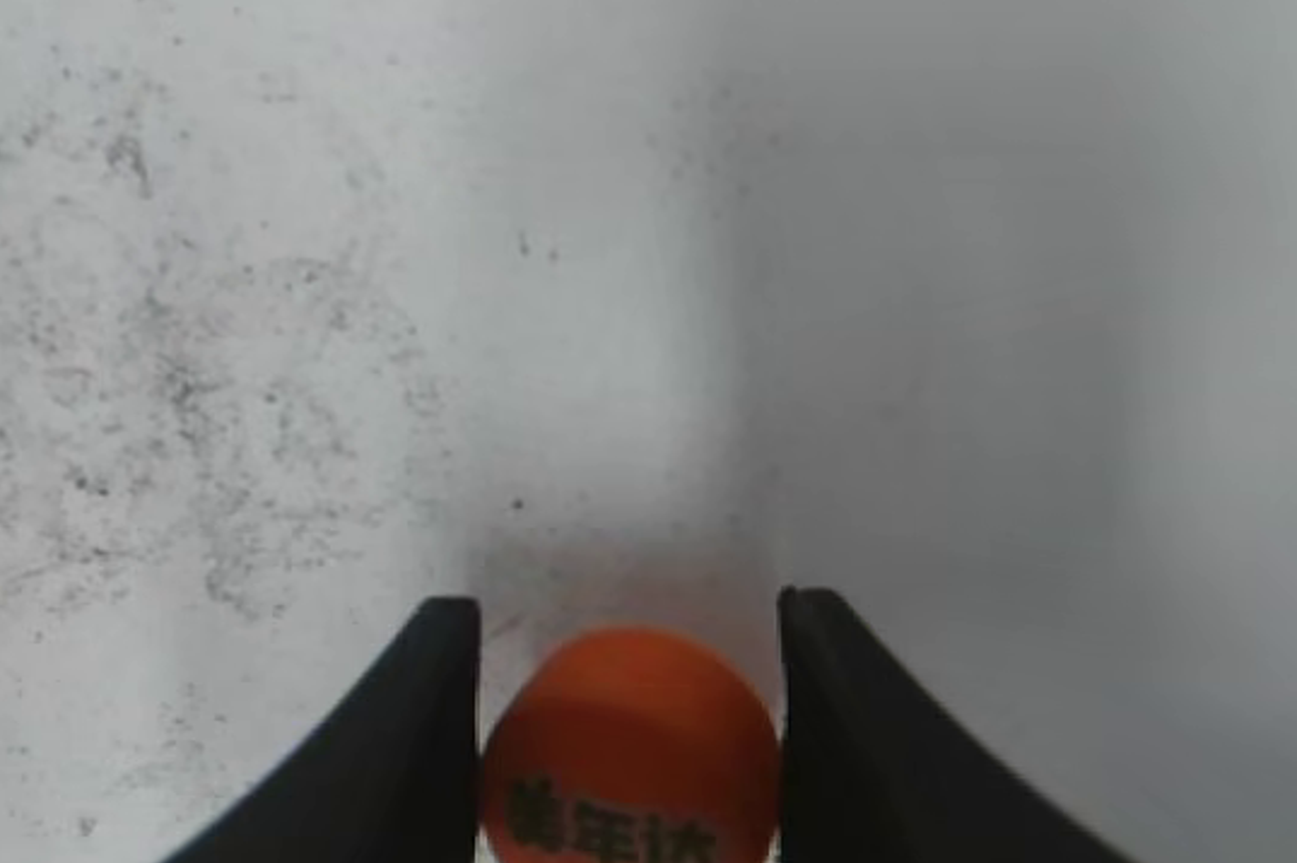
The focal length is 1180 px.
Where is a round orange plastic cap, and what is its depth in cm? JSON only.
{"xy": [630, 765], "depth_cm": 10.4}
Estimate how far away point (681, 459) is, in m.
0.13
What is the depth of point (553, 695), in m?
0.11
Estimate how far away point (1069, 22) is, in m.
0.12
